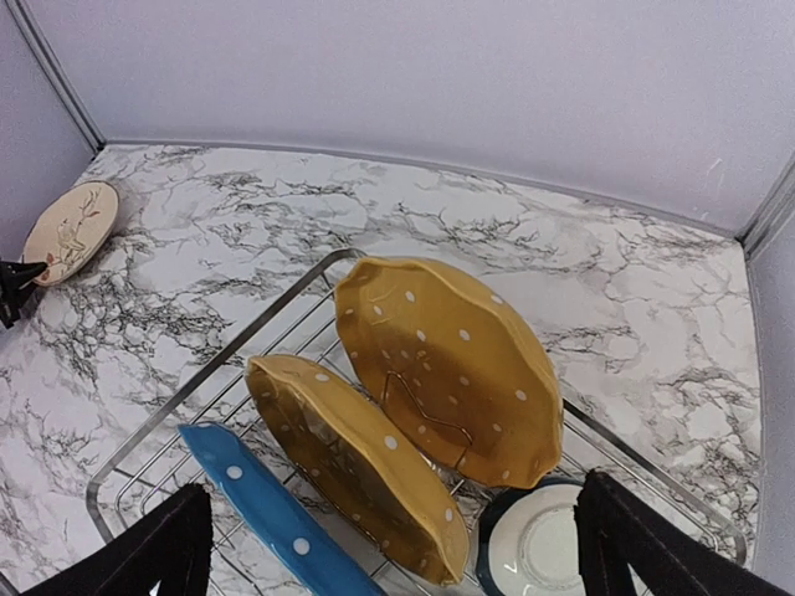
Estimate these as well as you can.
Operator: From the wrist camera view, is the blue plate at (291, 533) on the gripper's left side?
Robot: yep
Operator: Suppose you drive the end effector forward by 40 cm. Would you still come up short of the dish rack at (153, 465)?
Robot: nope
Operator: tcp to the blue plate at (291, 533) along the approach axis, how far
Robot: 4.0 cm
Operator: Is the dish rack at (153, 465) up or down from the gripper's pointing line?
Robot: down
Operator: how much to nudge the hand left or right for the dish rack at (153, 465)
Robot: left by 23.9 cm
